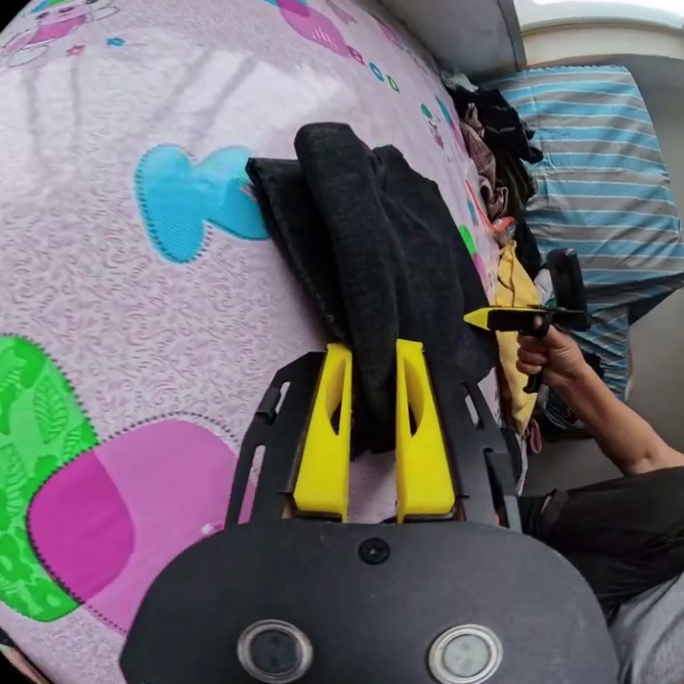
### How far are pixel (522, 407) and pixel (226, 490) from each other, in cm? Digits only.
82.9

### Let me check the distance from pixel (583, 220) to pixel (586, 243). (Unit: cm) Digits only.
12.1

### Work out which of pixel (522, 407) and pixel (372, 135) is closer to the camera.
pixel (372, 135)

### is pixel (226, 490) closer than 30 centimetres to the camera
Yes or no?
yes

